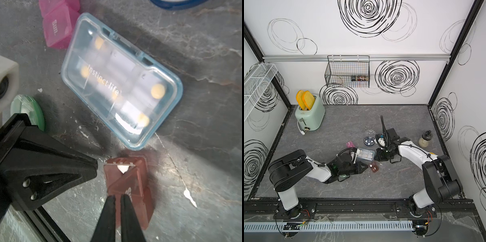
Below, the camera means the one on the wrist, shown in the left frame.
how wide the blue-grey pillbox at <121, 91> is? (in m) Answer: 0.068 m.
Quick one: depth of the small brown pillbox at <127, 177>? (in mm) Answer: 135 mm.
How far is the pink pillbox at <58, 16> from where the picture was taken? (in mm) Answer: 151 mm.
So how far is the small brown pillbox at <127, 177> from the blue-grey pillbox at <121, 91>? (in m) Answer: 0.074 m.
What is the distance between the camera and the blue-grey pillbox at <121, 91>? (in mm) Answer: 143 mm.
